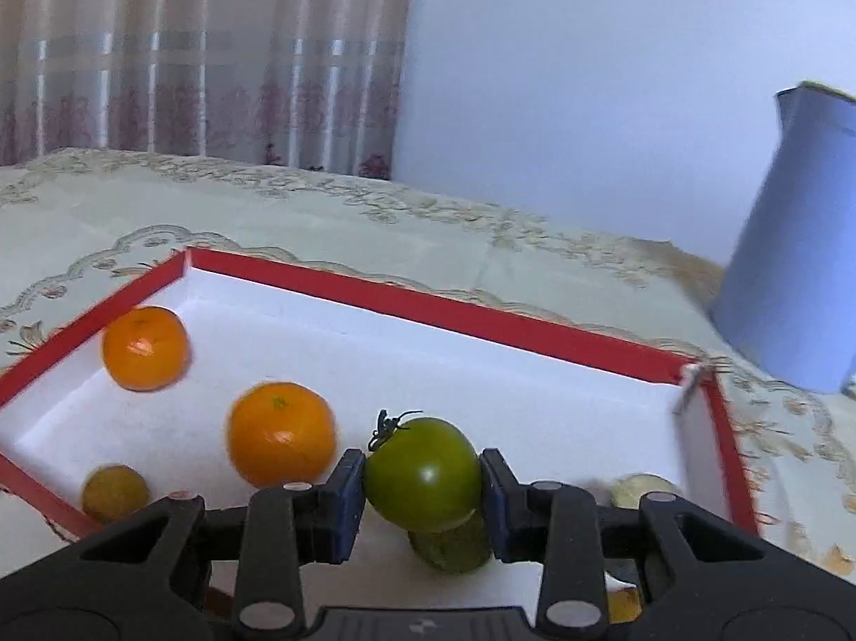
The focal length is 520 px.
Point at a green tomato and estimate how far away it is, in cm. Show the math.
Pixel: (424, 469)
Edge pixels: (415, 532), (431, 417)
Span in pixels = √((431 − 415)² + (532 − 417)²) = 116 px
Physical span ≈ 3.0 cm
Distance from the camera = focal length × physical span / span in pixels = 520 × 3.0 / 116 = 13.4 cm
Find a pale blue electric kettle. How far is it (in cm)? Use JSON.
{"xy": [811, 280], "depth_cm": 30.6}
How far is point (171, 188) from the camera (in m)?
0.490
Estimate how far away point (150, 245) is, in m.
0.375
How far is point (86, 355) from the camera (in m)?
0.227
